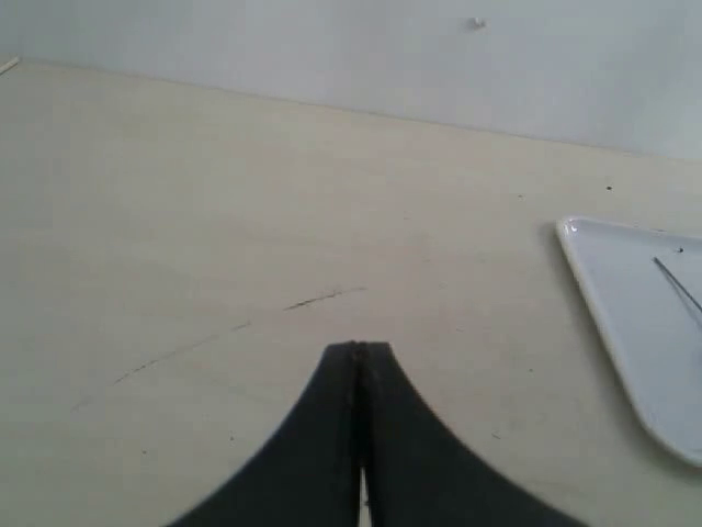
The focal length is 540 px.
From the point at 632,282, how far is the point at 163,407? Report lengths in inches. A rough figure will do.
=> approx. 15 inches
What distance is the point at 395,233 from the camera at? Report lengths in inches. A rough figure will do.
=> approx. 18 inches
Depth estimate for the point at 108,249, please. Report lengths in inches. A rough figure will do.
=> approx. 15 inches
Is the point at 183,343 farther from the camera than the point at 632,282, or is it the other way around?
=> the point at 632,282
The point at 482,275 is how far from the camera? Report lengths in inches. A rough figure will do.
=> approx. 17 inches
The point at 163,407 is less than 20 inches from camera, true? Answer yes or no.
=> yes
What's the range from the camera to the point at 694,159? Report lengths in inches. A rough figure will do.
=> approx. 28 inches
